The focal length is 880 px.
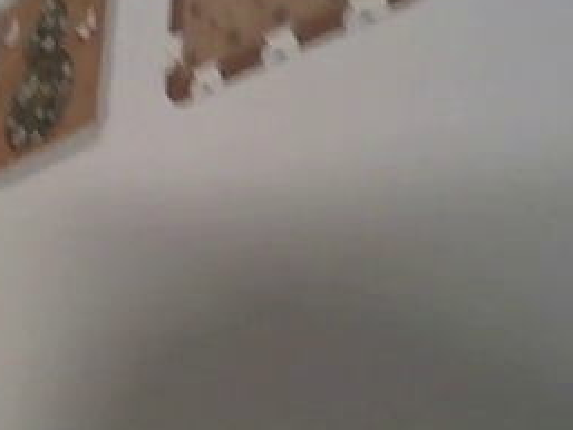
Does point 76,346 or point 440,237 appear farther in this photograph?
point 76,346

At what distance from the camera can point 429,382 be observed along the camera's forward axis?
0.074m

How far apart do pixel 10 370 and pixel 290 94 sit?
0.057m

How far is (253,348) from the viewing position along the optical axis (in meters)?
0.088

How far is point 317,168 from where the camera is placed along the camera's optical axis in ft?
0.290

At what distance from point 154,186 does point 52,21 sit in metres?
0.046

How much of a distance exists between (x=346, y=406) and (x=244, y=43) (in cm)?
4.5

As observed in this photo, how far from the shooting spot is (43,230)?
122 millimetres

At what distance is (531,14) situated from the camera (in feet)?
0.251

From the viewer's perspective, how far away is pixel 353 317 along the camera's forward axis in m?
0.081

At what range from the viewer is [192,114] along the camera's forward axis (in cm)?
10.5

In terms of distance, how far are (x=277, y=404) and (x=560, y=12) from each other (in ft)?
0.140

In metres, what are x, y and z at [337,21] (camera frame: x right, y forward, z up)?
(0.005, 0.092, 0.020)

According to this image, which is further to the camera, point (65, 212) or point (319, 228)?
point (65, 212)

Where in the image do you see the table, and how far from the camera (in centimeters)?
(362, 272), 8.1 centimeters

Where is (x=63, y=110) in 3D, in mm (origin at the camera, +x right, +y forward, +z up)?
(-33, 127, 15)

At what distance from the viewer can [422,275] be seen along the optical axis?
0.077 metres

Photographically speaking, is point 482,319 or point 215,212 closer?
point 482,319
